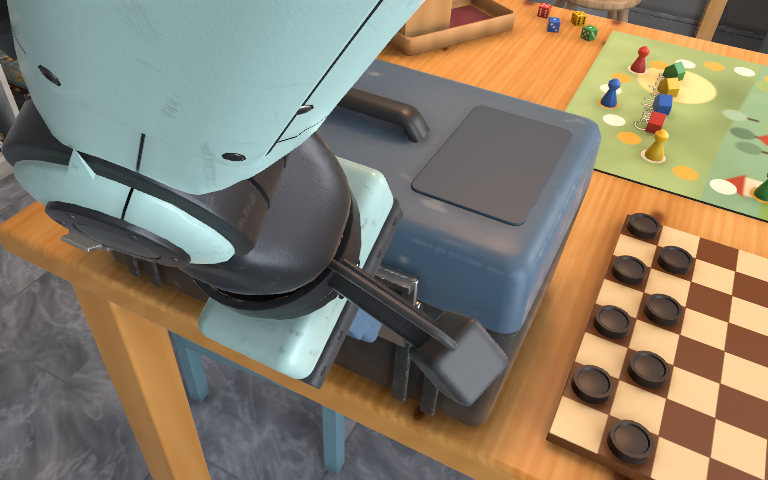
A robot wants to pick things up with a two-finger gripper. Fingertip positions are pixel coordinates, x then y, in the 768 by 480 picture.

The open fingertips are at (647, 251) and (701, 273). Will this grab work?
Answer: Yes

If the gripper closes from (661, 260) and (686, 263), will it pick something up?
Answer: No

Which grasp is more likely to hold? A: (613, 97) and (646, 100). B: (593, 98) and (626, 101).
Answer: B

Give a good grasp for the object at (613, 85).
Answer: [[599, 92], [621, 106]]

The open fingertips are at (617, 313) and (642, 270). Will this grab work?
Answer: No

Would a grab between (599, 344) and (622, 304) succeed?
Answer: Yes

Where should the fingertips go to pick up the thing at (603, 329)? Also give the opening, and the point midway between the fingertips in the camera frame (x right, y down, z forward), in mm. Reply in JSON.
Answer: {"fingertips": [[582, 311], [641, 337]], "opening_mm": 54, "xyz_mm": [202, 75, 559]}

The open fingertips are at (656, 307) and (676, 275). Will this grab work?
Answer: No

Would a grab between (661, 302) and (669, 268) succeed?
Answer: No

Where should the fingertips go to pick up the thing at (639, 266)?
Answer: [[601, 261], [656, 283]]

